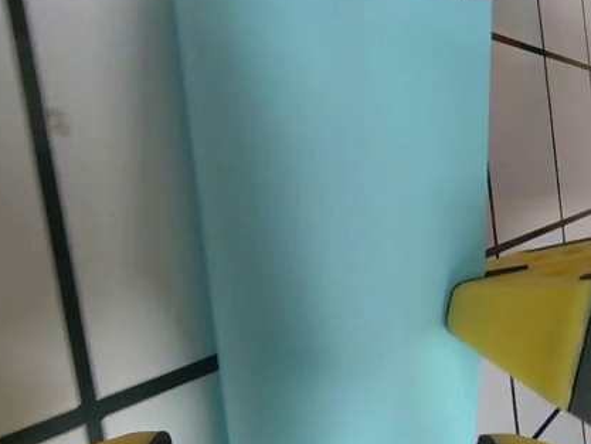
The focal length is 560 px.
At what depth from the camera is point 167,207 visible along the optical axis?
0.126 m

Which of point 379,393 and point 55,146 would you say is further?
point 379,393

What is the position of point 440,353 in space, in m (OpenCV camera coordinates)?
(0.043, 0.039, 0.163)

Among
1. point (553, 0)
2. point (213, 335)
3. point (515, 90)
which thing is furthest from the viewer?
point (553, 0)

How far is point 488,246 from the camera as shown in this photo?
0.248 metres

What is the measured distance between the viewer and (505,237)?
0.264 meters

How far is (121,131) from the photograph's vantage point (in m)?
0.119

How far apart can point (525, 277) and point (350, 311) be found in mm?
53

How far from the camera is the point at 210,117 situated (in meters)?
0.127

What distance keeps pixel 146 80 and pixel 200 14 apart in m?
0.018

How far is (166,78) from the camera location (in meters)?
0.129

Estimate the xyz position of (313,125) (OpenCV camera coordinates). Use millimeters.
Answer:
(4, -22, 131)

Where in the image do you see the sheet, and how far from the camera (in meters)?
(333, 267), 0.136 meters

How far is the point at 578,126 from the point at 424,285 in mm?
273

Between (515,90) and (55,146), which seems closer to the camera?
(55,146)

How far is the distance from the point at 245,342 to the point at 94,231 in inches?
1.65

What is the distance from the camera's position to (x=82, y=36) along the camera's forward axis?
0.115 meters

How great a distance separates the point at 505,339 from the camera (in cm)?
14.8
